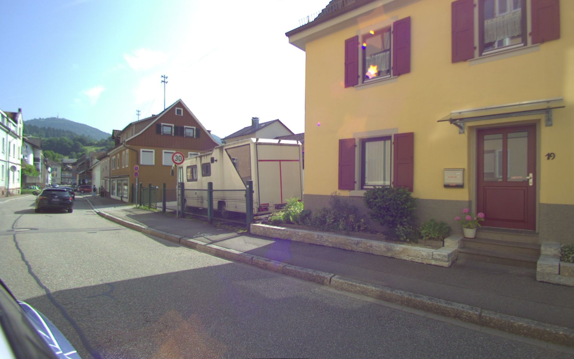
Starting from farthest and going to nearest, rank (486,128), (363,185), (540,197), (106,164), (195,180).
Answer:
(106,164) > (195,180) > (363,185) > (486,128) > (540,197)

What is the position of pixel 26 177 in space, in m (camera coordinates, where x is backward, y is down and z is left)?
(-54.57, -0.24, 46.91)

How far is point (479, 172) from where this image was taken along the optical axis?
639 cm

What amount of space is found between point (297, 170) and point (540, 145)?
25.4 feet

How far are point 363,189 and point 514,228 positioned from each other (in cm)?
326

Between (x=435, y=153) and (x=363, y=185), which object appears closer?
(x=435, y=153)

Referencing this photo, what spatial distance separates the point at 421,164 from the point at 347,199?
1.98 meters

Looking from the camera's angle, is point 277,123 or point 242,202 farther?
point 277,123

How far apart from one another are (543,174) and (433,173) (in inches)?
75.4

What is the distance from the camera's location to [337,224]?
785cm

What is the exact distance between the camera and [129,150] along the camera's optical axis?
87.6 ft

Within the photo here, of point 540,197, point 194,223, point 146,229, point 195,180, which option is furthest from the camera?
point 195,180

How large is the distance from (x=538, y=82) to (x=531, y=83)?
3.9 inches

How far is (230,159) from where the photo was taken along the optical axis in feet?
40.5

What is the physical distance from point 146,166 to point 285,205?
19.9m

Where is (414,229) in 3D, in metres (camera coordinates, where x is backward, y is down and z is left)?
(-6.46, 1.08, -2.85)

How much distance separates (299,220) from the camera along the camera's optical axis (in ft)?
28.1

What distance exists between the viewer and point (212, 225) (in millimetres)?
10886

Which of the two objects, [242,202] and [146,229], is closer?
[146,229]

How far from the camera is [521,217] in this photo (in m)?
6.07

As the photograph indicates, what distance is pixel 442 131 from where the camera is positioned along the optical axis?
659 centimetres

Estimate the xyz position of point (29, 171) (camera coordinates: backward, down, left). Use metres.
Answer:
(-58.04, -1.32, 49.18)

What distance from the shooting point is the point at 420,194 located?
6.89 meters
